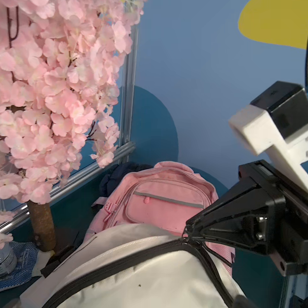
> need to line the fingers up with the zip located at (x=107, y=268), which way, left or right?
Left.
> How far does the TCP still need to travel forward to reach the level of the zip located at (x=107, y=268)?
Around 9.0 cm.
